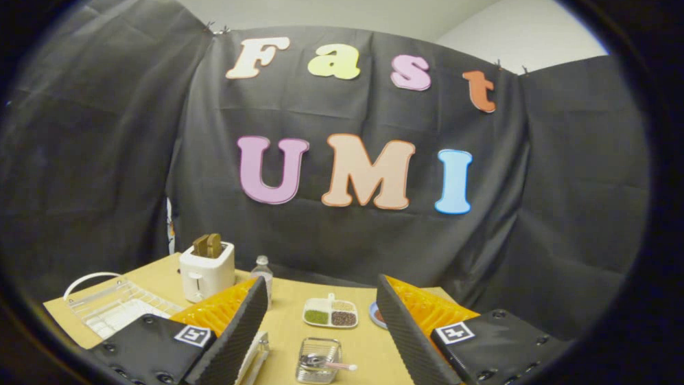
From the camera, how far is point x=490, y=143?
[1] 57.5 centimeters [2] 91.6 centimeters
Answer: [2] 91.6 centimeters
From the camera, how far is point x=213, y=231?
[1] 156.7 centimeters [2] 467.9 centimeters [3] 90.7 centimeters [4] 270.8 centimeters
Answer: [3] 90.7 centimeters
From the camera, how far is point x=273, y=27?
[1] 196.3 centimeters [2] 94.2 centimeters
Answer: [2] 94.2 centimeters
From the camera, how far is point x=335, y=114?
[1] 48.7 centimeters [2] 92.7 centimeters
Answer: [2] 92.7 centimeters
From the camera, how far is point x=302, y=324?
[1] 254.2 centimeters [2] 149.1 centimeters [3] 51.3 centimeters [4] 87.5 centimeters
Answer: [3] 51.3 centimeters
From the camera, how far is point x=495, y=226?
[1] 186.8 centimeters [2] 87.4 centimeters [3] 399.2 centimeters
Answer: [2] 87.4 centimeters
